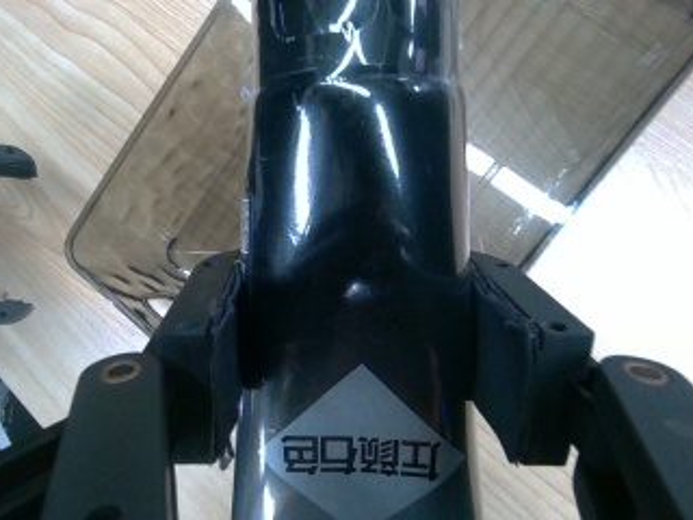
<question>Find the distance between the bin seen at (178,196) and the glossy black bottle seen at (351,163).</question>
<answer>18.9 cm</answer>
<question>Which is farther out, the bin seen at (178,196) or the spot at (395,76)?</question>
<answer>The bin seen at (178,196)</answer>
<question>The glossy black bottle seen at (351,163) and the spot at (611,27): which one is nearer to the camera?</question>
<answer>The glossy black bottle seen at (351,163)</answer>
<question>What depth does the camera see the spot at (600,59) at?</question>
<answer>22.5 cm</answer>
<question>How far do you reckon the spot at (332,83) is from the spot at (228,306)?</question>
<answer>4.1 cm</answer>
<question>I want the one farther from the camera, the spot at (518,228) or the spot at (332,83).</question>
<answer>The spot at (518,228)</answer>
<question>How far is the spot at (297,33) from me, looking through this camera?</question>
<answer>8.0 cm</answer>
